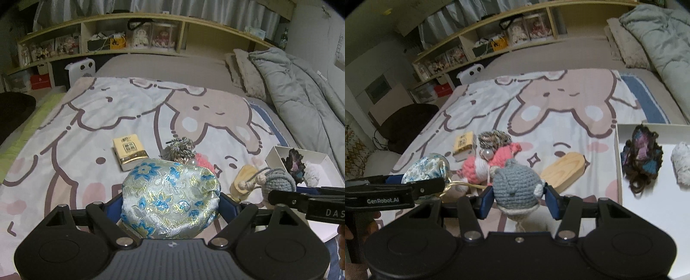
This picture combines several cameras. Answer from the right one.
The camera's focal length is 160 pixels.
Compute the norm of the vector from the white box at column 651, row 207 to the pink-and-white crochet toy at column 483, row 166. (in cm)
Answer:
29 cm
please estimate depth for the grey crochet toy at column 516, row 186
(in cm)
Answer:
12 cm
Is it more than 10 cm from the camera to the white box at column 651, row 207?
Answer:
yes
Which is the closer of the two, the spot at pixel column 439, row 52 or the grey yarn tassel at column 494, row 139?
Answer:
the grey yarn tassel at column 494, row 139
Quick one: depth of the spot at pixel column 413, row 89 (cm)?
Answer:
152 cm
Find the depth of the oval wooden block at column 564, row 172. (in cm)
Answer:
26 cm
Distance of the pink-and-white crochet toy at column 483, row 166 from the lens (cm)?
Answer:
28 cm
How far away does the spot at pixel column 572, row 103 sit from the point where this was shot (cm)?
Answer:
41 cm
